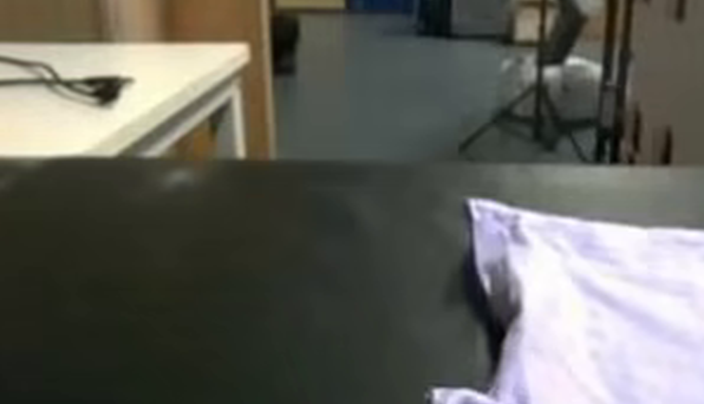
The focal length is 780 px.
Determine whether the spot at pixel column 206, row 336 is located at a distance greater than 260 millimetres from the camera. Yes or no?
Yes.
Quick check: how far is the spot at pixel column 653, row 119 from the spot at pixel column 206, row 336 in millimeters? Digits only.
1535
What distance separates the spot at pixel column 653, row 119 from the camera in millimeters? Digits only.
1680
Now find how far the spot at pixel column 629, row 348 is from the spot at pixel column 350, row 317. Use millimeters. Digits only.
128
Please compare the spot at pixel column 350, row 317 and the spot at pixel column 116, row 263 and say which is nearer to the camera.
spot at pixel column 350, row 317
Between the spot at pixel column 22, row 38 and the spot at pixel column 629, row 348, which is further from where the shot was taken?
spot at pixel column 22, row 38
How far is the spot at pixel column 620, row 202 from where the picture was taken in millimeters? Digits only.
489
